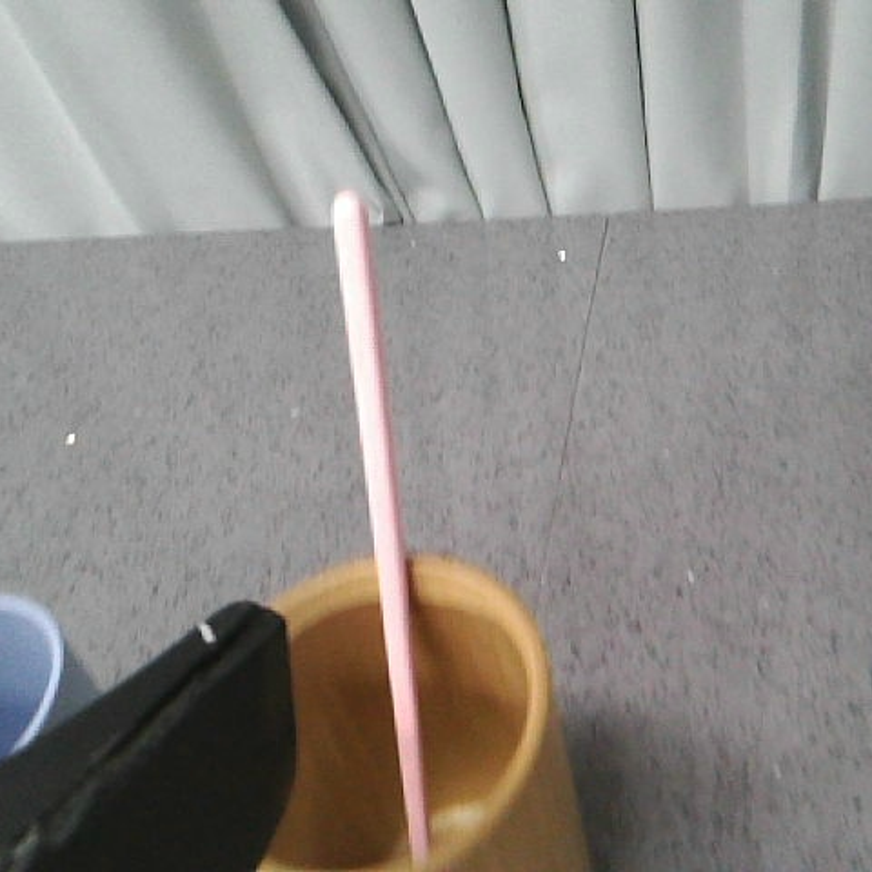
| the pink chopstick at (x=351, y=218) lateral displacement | 5.3 centimeters left |
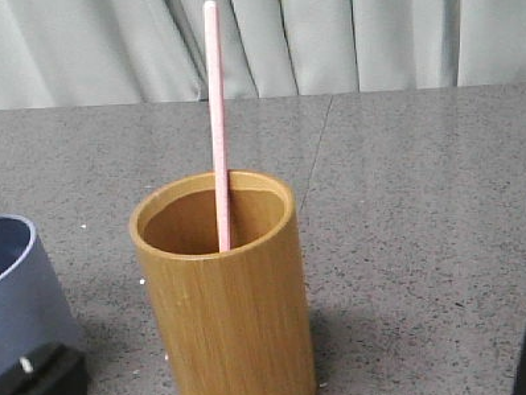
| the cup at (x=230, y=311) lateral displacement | 2.9 centimeters left |
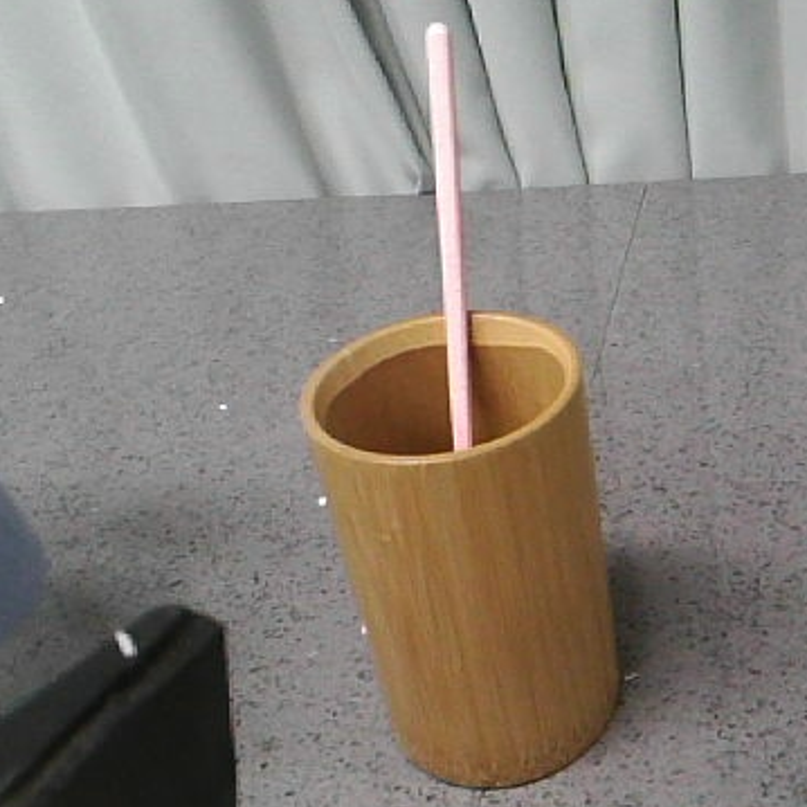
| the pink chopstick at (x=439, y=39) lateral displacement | 4.3 centimeters left |
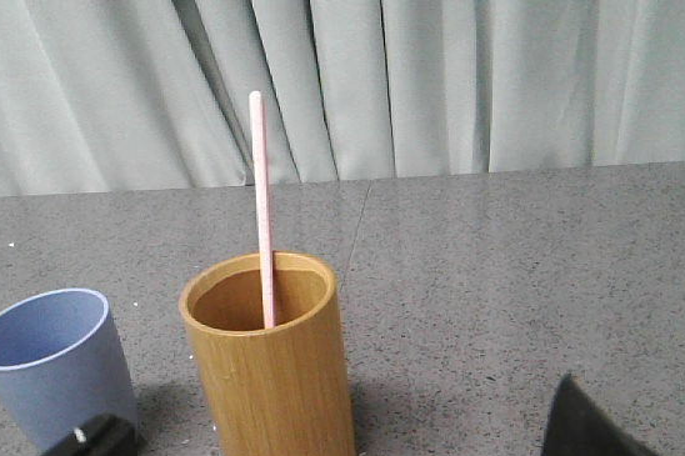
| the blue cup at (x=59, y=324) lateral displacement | 17.5 centimeters left |
